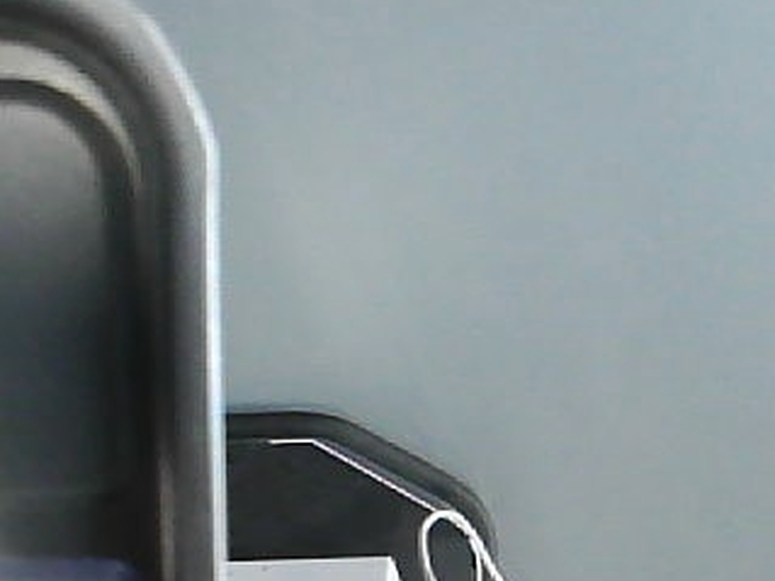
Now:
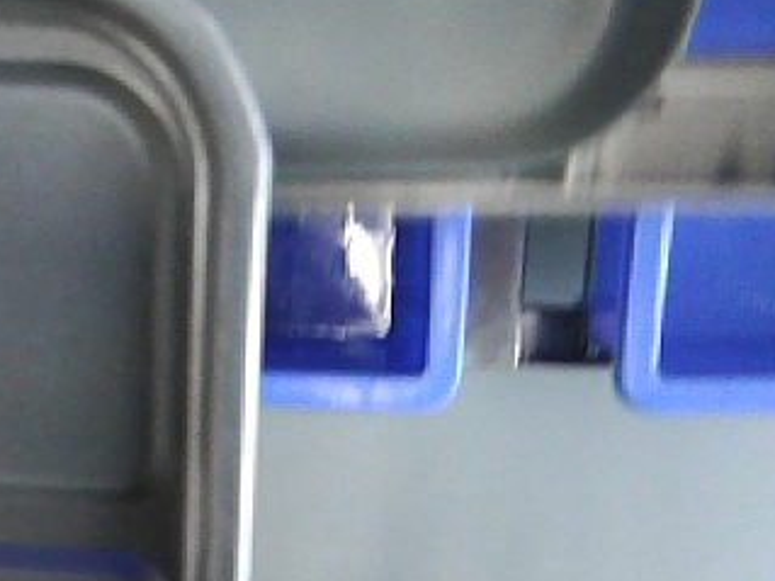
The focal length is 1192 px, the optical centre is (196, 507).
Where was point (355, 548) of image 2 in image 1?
[366, 331]
